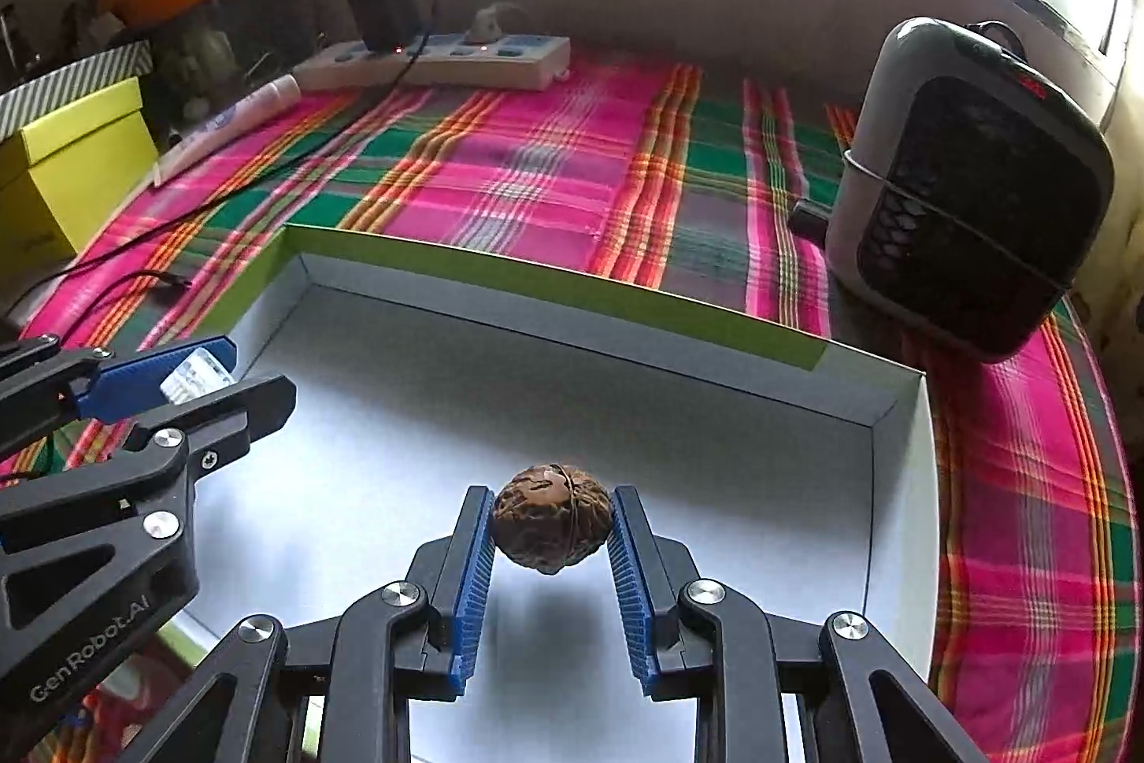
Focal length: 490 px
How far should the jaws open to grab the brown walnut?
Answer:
27 mm
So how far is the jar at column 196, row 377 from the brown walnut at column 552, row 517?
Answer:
107 mm
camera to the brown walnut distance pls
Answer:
100 mm
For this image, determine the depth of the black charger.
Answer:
295 mm
